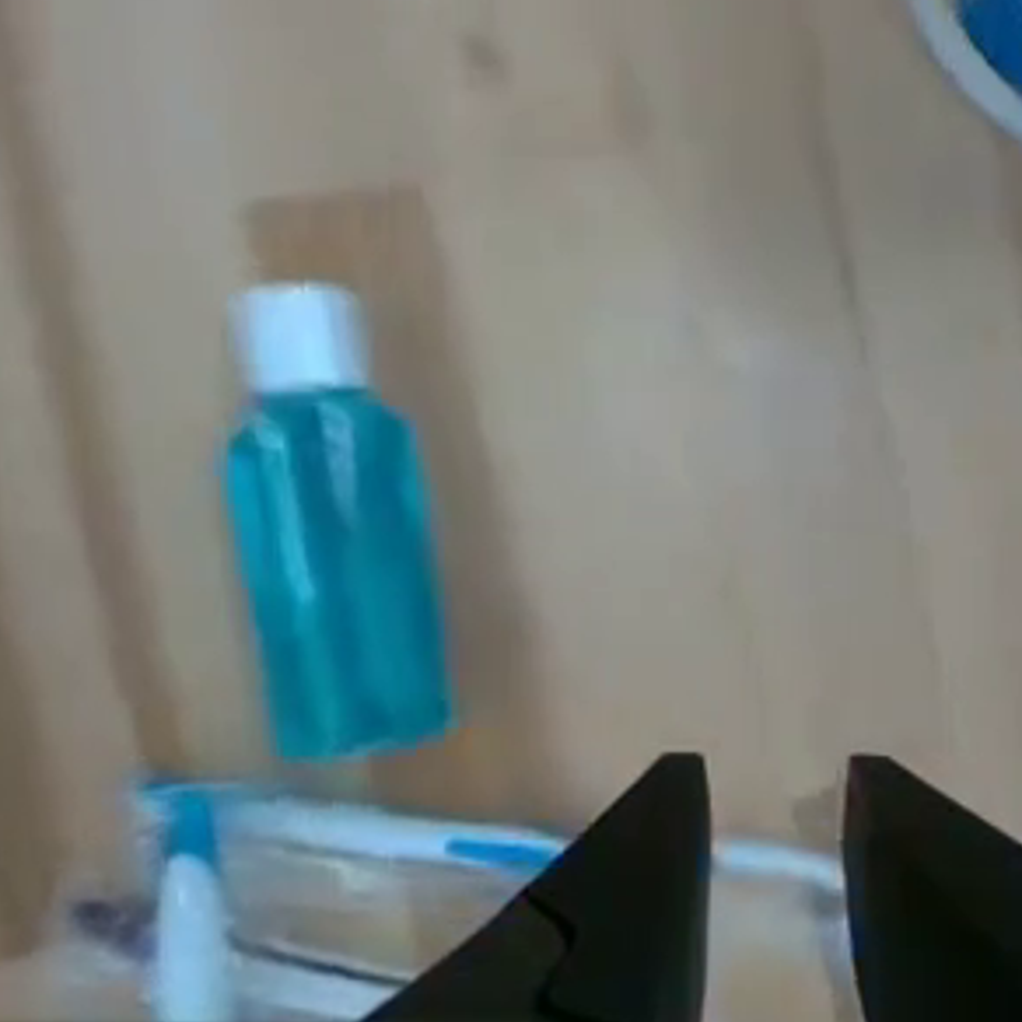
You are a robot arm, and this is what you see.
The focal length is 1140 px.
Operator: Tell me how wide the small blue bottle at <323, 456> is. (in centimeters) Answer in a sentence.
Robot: To grasp the small blue bottle at <323, 456>, the gripper must open about 3.6 cm.
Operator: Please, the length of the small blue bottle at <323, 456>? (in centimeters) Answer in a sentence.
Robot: Measured along its longest side, the small blue bottle at <323, 456> is about 9.0 cm.
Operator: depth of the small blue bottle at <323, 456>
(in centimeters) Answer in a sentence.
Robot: Judging by eye, the small blue bottle at <323, 456> is 21.8 cm from the camera.
